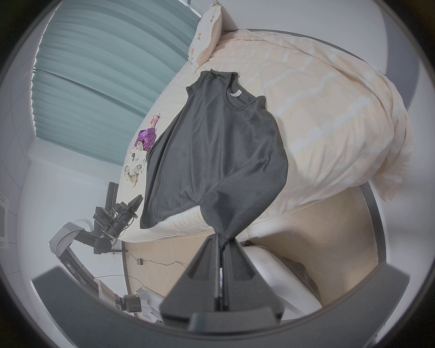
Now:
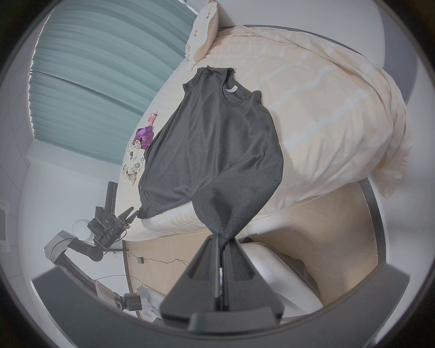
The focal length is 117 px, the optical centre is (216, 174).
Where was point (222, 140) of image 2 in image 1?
[226, 144]
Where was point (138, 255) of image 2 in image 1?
[138, 256]
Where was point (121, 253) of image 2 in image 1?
[120, 254]
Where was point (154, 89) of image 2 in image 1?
[156, 91]
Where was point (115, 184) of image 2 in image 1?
[116, 185]
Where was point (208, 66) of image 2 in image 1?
[211, 70]
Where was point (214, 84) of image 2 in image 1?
[218, 88]
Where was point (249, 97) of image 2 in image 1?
[253, 101]
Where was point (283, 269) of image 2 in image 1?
[284, 273]
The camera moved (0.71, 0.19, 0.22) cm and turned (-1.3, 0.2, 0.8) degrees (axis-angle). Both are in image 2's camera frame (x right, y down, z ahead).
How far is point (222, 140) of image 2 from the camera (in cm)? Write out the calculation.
Same point in image 1: (226, 144)
Lens distortion: small
Without the rotation = (226, 144) rotated by (1.3, -0.2, -0.8) degrees = (225, 141)
Parallax in x = 225 − 222 = 3 px, too small to triangulate
Depth ≈ 23.0 cm
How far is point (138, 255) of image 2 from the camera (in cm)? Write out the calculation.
Same point in image 1: (138, 256)
Lens distortion: too large to triangulate
Depth ≈ 148.9 cm
